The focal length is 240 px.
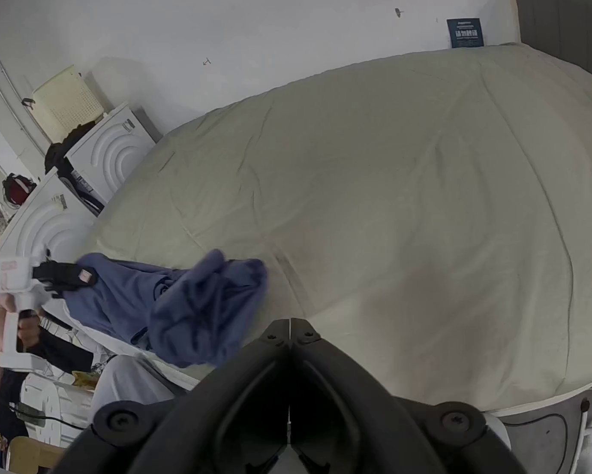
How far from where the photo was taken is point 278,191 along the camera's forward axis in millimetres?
457

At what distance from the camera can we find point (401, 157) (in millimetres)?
387

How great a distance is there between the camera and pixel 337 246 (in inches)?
13.06

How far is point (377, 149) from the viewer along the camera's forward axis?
0.42 m

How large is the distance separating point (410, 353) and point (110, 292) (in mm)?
407

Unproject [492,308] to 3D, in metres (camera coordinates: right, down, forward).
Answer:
(0.210, 0.080, 0.200)

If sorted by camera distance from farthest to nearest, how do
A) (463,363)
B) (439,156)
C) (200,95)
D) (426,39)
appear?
1. (200,95)
2. (426,39)
3. (439,156)
4. (463,363)

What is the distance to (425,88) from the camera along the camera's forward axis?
502 millimetres

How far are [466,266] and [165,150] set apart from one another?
1190 millimetres

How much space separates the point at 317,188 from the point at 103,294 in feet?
1.30

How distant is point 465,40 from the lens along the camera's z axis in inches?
26.34

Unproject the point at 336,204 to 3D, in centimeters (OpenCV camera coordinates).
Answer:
(6.4, -5.1, 37.9)

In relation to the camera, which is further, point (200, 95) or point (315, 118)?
point (200, 95)

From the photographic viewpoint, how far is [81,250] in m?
0.75

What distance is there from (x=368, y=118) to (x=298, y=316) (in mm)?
458

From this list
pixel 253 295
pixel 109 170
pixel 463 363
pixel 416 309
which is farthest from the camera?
pixel 109 170

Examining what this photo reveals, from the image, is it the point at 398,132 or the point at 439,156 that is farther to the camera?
the point at 398,132

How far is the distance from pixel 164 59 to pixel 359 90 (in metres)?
1.16

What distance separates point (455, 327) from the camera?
8.19 inches

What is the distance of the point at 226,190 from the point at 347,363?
0.51 metres

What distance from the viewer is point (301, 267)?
33.2cm

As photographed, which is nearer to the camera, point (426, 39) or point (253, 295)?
point (253, 295)

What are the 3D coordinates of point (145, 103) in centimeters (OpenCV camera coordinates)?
(-100.8, -87.7, 124.9)
